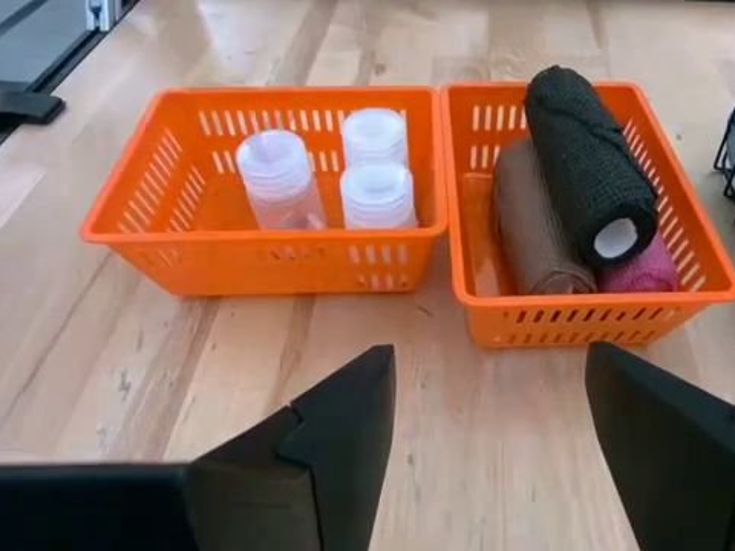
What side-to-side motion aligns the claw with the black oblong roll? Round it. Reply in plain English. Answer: Approximately 5 cm to the right.
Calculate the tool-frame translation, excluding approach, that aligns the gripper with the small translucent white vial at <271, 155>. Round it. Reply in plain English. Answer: Move 9 cm to the left and 3 cm up.
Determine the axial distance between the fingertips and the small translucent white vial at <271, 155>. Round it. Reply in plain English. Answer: Around 14 cm to go.
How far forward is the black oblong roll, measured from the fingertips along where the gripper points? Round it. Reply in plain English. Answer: 10 cm from the fingertips.
